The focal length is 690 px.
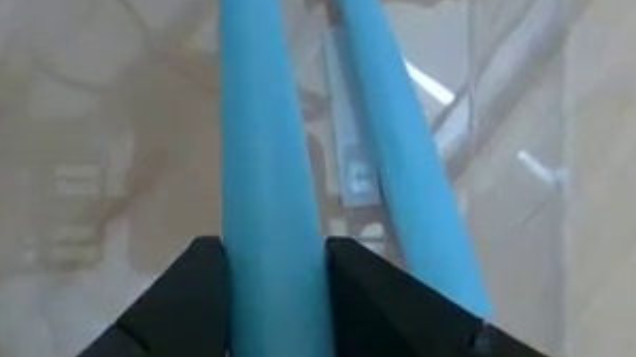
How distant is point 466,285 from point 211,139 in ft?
0.225

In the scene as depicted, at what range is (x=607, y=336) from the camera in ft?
0.621

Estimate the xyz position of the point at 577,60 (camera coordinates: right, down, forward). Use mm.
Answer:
(63, -30, 181)

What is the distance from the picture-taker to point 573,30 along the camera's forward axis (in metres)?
0.181

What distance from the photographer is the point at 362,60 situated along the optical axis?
0.161m

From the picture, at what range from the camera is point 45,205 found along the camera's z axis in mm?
164

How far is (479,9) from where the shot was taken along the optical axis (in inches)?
6.94

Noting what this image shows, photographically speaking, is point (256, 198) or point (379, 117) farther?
point (379, 117)

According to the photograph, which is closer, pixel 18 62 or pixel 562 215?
pixel 18 62

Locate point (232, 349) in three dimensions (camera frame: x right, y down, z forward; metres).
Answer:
(-0.011, 0.022, 0.088)

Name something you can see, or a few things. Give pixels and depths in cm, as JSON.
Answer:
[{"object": "light-blue handle", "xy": [254, 79], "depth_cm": 11.3}]

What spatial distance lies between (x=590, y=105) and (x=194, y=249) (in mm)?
123

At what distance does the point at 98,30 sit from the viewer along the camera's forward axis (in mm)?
162

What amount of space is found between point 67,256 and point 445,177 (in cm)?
9.4

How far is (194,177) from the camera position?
0.169 m

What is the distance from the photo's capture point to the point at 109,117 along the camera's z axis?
164 mm

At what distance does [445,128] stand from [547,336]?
0.195ft

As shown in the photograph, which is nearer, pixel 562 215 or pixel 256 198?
pixel 256 198
